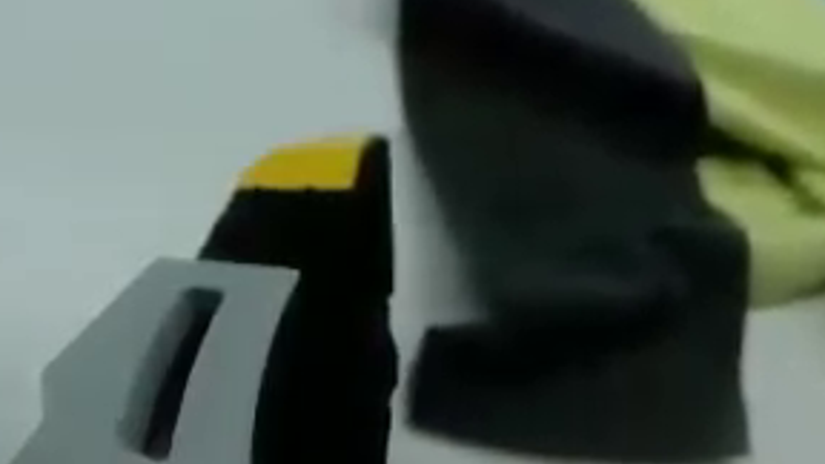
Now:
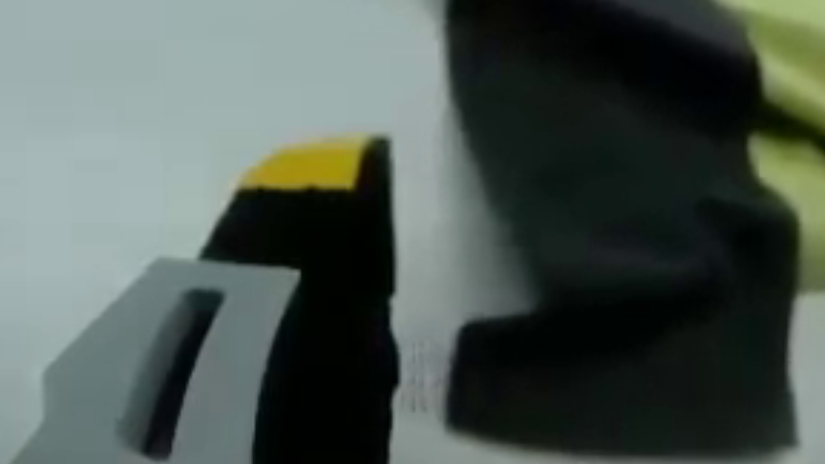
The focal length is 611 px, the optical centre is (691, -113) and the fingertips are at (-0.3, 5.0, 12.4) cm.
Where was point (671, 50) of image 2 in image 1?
[616, 77]
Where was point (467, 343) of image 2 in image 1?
[429, 351]
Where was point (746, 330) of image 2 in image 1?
[699, 346]
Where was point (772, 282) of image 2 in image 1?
[723, 299]
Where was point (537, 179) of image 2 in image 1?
[489, 203]
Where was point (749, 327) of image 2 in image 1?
[702, 343]
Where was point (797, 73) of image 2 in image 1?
[741, 96]
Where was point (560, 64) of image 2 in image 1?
[507, 92]
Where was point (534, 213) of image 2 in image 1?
[487, 234]
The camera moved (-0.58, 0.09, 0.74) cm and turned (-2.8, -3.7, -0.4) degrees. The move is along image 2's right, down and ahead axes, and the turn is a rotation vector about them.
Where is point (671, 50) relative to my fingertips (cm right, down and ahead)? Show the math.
In image 1: (616, 77)
Lens distortion: too large to triangulate
Estimated depth ≈ 20.4 cm
Right of the camera ≈ -0.7 cm
Down from the camera ≈ 5.6 cm
From the fingertips = (right, down, depth) - fingertips = (-0.7, 5.6, 20.4) - (-0.3, 5.0, 12.4) = (-0.4, 0.6, 8.0) cm
Between the fingers? no
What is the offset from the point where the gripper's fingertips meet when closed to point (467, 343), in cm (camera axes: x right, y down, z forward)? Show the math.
In image 1: (429, 351)
Lens distortion: too large to triangulate
Estimated depth ≈ 10.0 cm
Right of the camera ≈ -5.0 cm
Down from the camera ≈ 10.1 cm
From the fingertips = (right, down, depth) - fingertips = (-5.0, 10.1, 10.0) - (-0.3, 5.0, 12.4) = (-4.7, 5.1, -2.4) cm
Between the fingers? no
